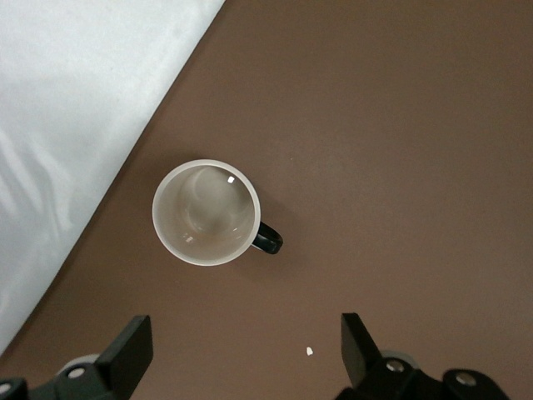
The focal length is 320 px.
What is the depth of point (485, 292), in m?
0.395
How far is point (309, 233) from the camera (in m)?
0.378
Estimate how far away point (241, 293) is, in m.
0.382
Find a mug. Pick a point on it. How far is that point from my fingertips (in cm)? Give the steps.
Where the fingertips would meet: at (247, 318), depth: about 16.4 cm
Mug: at (204, 212), depth: about 36.9 cm
Ahead = object depth - fingertip depth = 36.9 - 16.4 = 20.5 cm
Right of the fingertips: about -6.2 cm
Down from the fingertips: about -4.6 cm
Total distance = sqrt(ahead^2 + right^2 + down^2) = sqrt(20.5^2 + (-6.2)^2 + (-4.6)^2) = 21.9 cm
